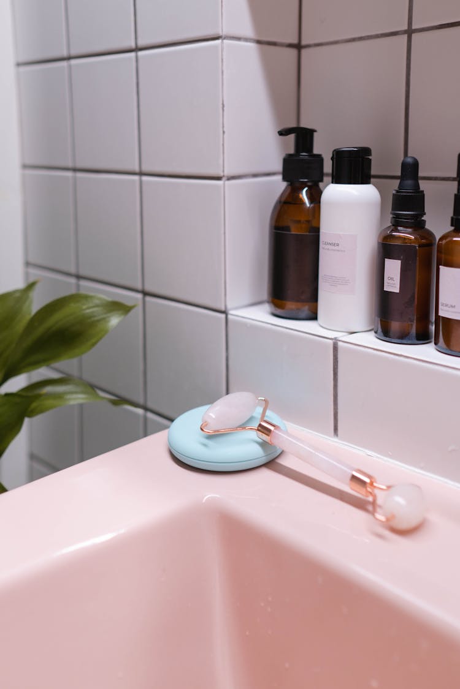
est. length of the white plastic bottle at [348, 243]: 14 centimetres
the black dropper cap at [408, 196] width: 2 centimetres
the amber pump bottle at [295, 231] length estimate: 15 centimetres
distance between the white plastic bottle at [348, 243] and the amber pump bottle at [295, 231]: 6 centimetres
